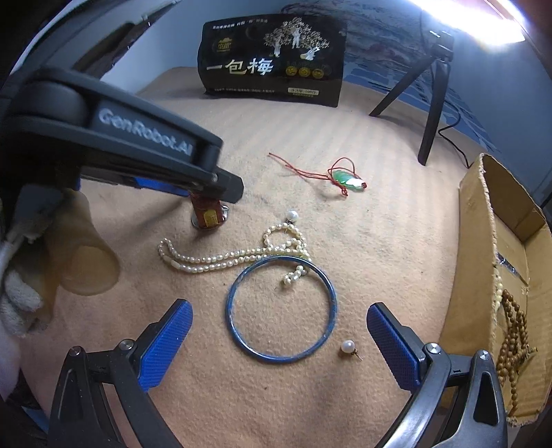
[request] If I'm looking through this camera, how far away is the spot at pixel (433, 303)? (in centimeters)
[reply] 12.8 cm
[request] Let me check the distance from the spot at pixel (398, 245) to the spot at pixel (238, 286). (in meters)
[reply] 0.130 m
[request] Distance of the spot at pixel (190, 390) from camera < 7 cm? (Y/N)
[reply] N
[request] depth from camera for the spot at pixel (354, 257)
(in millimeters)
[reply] 150 mm
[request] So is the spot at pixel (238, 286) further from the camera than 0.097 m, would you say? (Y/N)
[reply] Y
